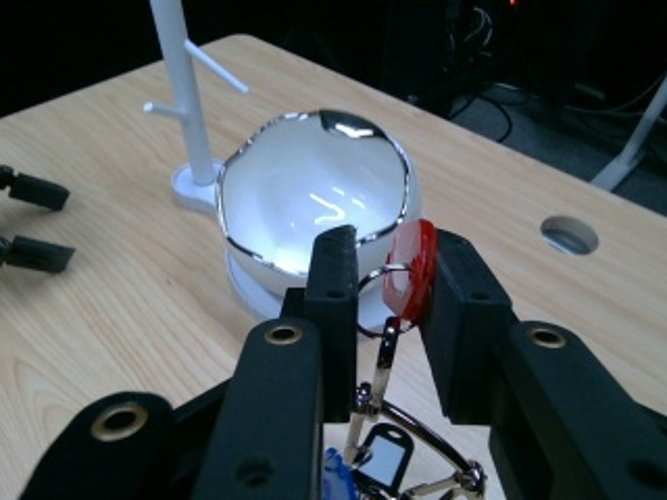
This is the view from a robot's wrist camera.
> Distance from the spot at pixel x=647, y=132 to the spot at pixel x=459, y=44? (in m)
Close to 0.747 m.
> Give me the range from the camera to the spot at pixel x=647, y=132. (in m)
I'd say 1.409 m.
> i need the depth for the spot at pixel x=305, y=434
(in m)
Maybe 0.053 m.
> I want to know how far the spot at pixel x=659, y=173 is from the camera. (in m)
1.535 m, roughly.
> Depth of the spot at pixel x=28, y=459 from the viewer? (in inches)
Depth: 10.5 in.
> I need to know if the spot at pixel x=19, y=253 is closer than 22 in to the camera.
yes
